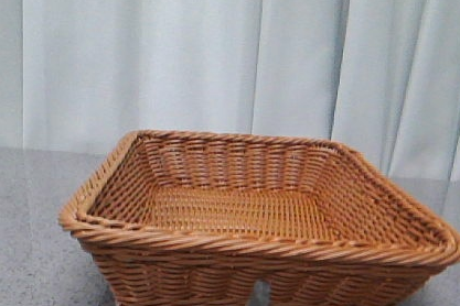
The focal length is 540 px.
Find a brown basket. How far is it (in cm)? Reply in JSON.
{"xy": [186, 218], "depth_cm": 49.8}
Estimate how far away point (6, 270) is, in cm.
38.9
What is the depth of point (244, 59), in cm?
73.3
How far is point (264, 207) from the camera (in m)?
0.55
